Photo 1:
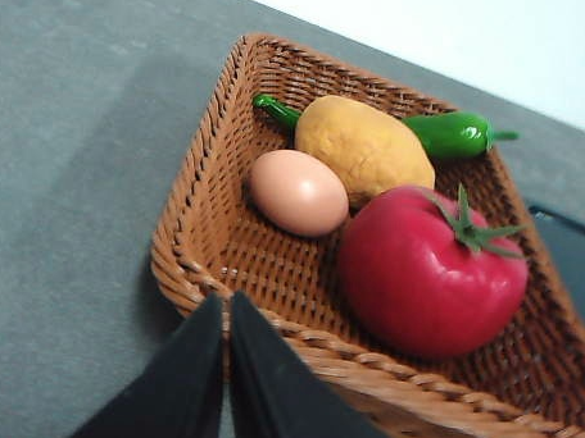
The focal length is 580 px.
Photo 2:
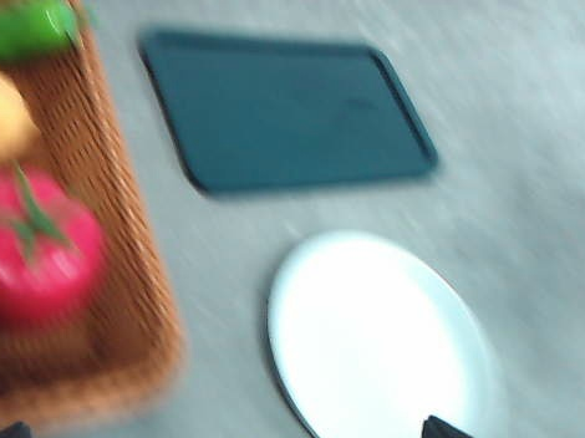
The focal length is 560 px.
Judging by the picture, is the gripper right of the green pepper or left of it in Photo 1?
Left
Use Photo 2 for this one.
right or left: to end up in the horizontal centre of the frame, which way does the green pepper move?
Right
